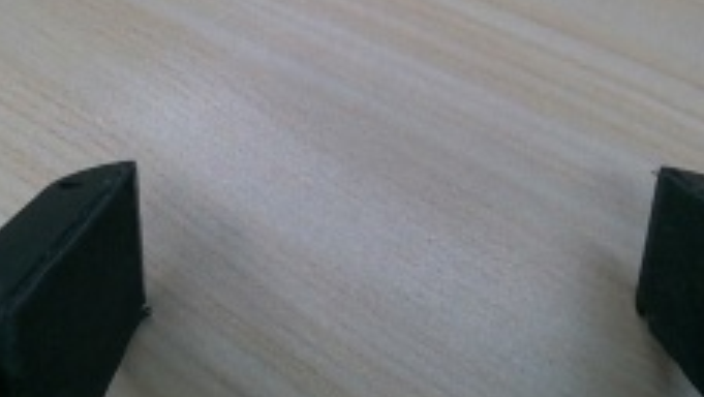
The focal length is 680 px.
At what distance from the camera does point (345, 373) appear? About 10.1cm.
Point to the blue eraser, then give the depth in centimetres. I can't find the blue eraser in this picture.
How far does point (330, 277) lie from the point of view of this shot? That's 10.8cm.
